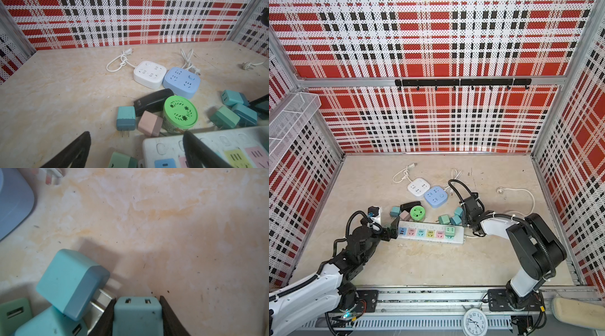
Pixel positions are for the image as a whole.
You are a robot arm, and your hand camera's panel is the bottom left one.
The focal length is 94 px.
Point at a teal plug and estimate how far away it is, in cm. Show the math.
Location: (137, 315)
Edge pixels: (113, 316), (162, 316)
Apparent size = 162 - 113 = 49 px
True size ≈ 3.7 cm
Distance from the camera = focal length · true size / apparent size = 94 · 3.7 / 49 = 7.1 cm
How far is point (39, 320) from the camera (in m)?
0.074
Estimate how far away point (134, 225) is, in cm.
10.7
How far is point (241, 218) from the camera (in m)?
0.105
